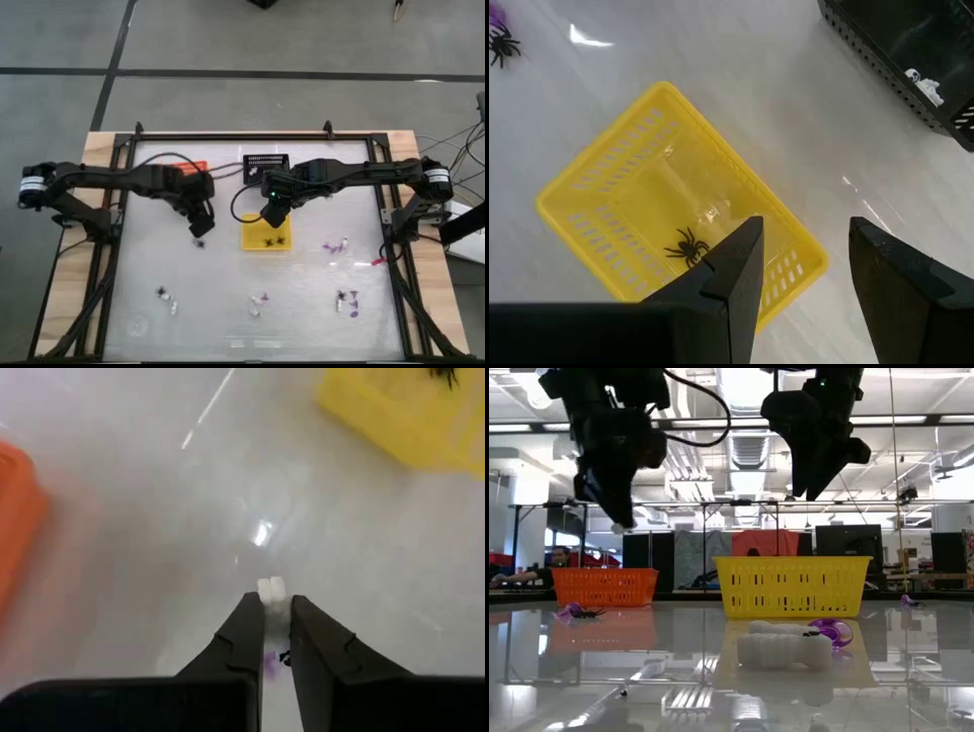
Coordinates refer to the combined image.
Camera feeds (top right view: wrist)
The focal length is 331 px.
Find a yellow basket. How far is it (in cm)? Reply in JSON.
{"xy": [663, 202], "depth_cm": 25.1}
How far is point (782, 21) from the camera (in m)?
0.25
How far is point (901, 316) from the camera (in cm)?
7.2
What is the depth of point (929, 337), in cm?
6.2
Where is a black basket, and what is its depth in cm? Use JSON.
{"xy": [956, 62], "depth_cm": 24.7}
